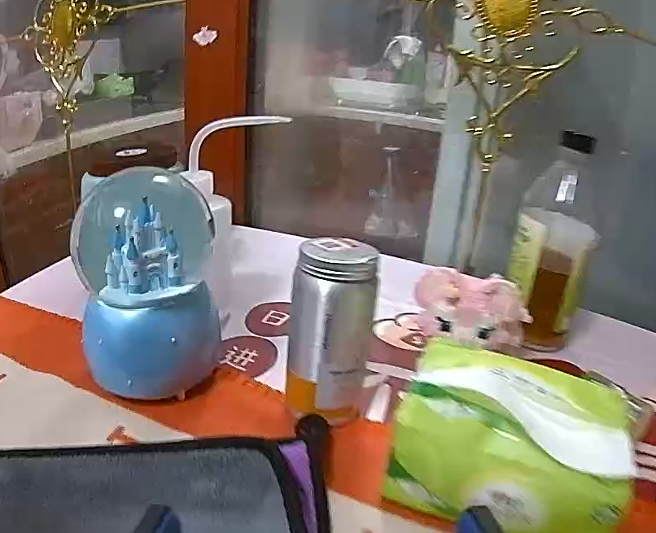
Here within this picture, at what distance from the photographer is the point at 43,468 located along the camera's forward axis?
241 millimetres

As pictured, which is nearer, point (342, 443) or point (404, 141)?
point (342, 443)

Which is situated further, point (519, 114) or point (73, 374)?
point (519, 114)

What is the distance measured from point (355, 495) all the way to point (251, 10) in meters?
0.580

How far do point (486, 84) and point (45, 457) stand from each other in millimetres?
551

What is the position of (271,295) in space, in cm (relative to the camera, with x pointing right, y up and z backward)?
(-5.5, -2.8, -48.6)

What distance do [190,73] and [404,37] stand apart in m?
0.281

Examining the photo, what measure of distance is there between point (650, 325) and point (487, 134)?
0.321 meters

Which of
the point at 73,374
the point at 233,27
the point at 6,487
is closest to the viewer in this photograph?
the point at 6,487

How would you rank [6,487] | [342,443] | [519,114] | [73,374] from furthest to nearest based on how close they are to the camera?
[519,114], [73,374], [342,443], [6,487]

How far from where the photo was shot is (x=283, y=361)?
38.3cm

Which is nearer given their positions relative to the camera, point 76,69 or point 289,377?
point 289,377

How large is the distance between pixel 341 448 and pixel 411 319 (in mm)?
194

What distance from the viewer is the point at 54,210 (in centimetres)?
90.9

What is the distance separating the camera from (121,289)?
316mm

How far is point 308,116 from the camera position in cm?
63.3

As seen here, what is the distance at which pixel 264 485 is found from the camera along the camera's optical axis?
0.803ft

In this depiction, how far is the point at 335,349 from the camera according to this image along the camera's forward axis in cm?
29.7

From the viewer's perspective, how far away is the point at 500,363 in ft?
0.900

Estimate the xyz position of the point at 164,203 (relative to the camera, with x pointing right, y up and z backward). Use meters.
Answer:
(-0.105, 0.044, -0.310)

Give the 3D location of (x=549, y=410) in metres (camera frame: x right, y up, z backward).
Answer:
(0.117, -0.070, -0.235)

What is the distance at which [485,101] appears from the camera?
1.764 feet

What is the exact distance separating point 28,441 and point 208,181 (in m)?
0.237
